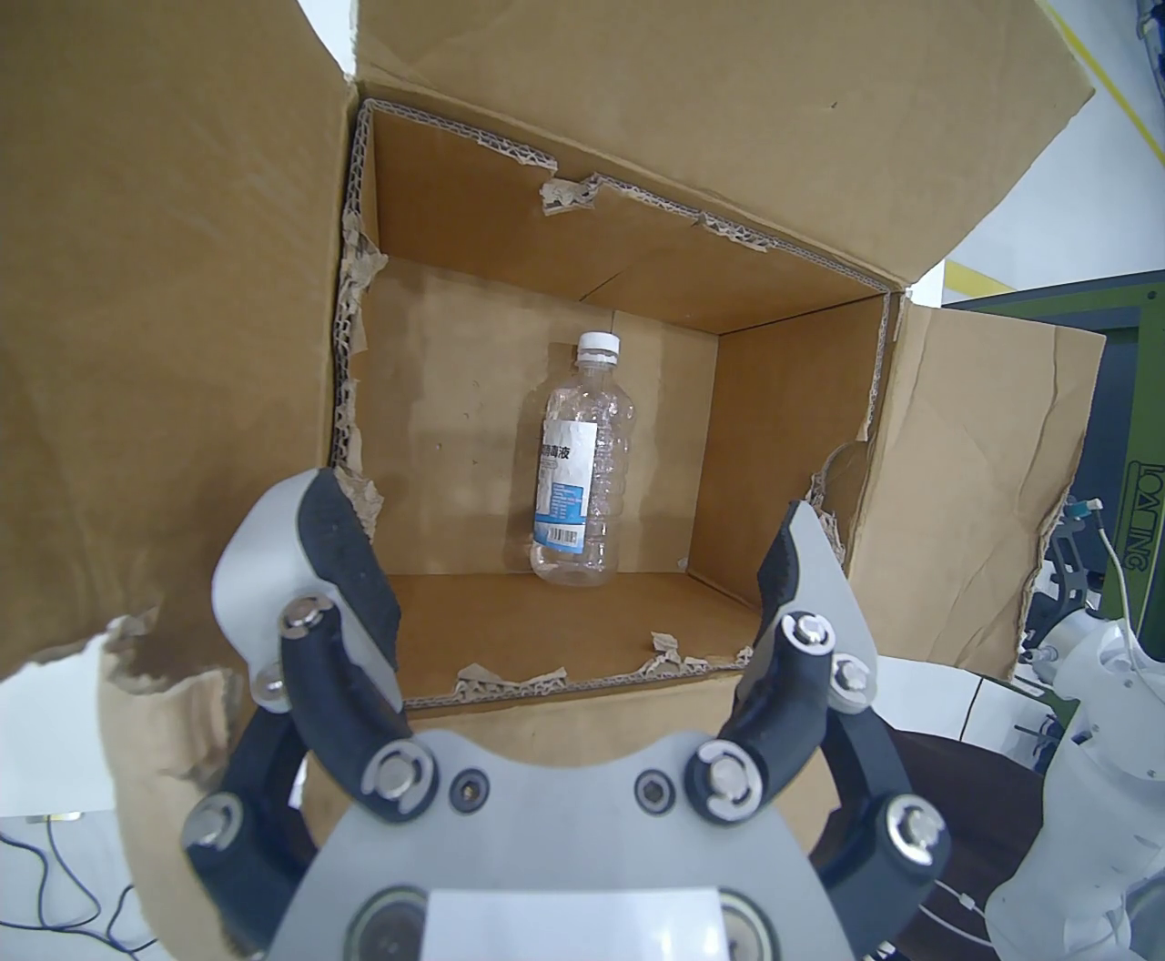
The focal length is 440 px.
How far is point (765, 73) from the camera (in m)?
0.151
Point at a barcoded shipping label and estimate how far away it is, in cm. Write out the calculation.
Pixel: (568, 441)
Endpoints: (557, 550), (571, 420)
Apparent size = √((571 - 557)² + (550 - 420)²) = 131 px
Real size ≈ 9.0 cm
Depth = focal length · real size / apparent size = 440 · 9.0 / 131 = 30.2 cm
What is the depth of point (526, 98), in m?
0.154
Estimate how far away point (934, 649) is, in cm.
27.6
